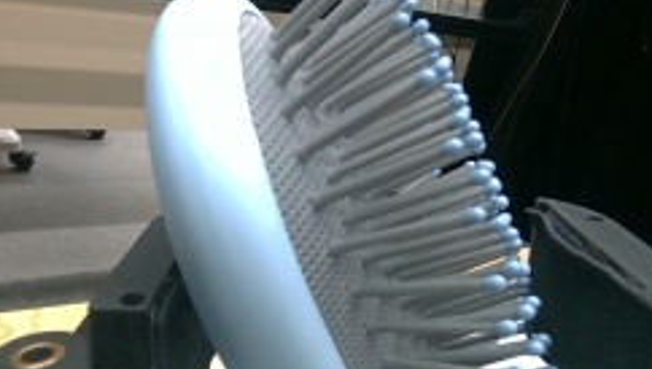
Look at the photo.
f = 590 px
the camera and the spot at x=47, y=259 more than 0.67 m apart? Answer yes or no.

yes

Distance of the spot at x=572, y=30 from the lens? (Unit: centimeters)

125.4 cm

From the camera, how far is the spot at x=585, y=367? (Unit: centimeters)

8.8 cm

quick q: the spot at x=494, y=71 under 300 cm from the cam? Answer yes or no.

yes

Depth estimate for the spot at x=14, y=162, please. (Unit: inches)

65.0 in

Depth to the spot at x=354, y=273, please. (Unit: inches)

2.9 in

